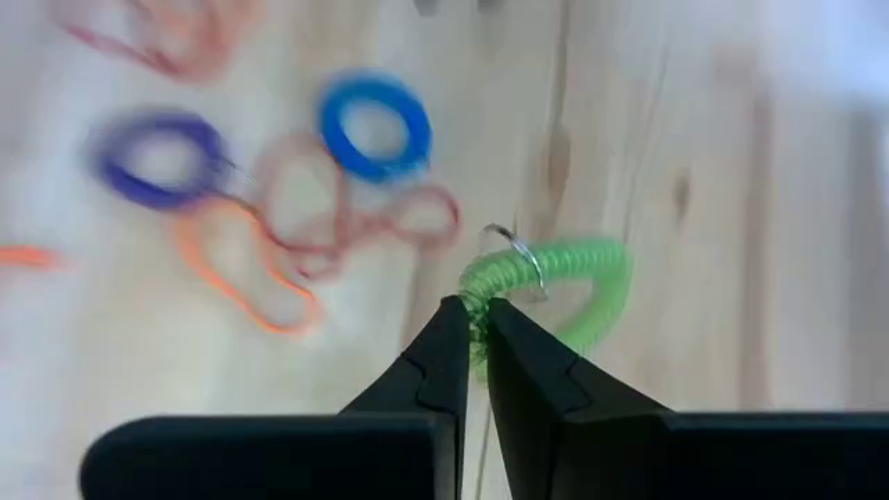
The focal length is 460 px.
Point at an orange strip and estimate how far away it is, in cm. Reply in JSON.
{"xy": [217, 203], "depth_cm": 20.4}
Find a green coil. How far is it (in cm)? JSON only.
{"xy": [510, 271], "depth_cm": 12.5}
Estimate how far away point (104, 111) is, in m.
0.206
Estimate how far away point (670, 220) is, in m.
0.226
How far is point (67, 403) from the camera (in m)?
0.186
